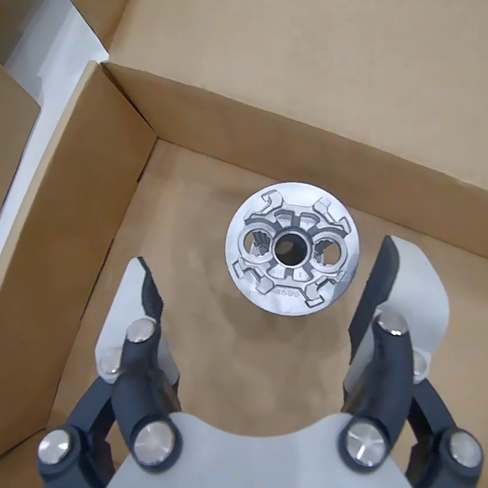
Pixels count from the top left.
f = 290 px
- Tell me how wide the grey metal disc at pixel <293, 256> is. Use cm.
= 5.5
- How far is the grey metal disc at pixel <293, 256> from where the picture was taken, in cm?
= 12.3
